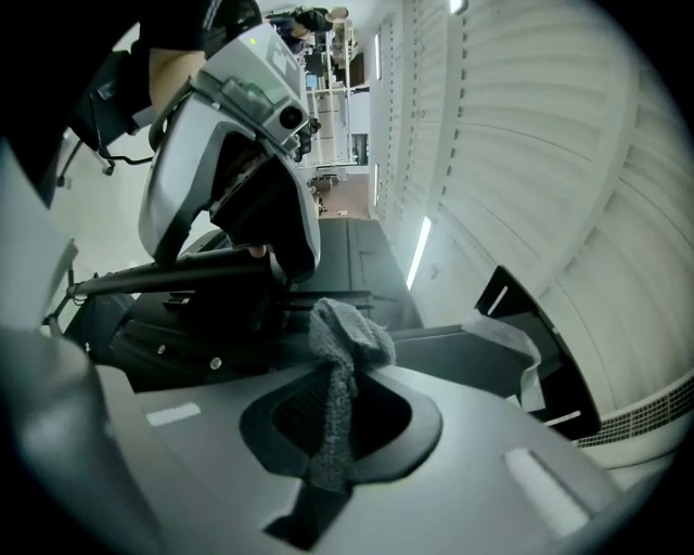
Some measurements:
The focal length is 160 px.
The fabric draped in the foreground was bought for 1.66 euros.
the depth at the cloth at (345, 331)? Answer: Looks like 0.3 feet.
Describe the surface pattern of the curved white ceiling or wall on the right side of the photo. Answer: It is lined with ribbed panels separated by seams.
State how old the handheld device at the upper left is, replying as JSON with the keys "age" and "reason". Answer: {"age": null, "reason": "The photo can't show how old the device is."}
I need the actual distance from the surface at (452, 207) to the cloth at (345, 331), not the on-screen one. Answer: Approximately 7.7 feet.
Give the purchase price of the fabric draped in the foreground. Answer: 1.66 euros
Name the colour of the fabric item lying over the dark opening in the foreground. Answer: Grey
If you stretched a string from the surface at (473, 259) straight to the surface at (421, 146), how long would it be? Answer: roughly 7.1 feet
